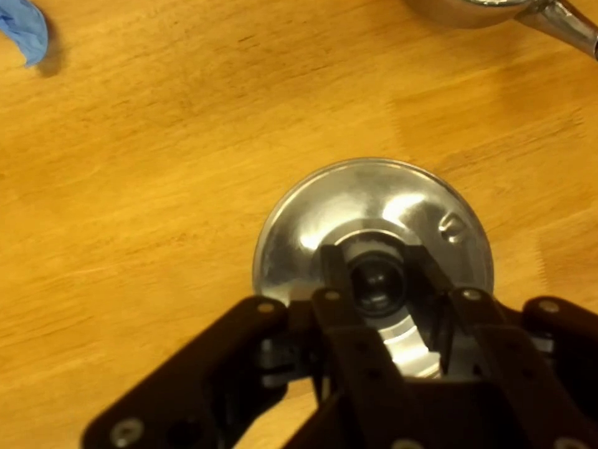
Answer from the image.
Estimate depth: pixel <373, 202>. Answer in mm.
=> 183 mm
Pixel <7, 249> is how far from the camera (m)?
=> 0.330 m
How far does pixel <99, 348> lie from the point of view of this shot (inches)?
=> 13.6 in
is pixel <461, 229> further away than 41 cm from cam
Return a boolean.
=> false
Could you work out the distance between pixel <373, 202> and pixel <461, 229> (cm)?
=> 3.7 cm
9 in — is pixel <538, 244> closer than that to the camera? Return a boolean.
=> false
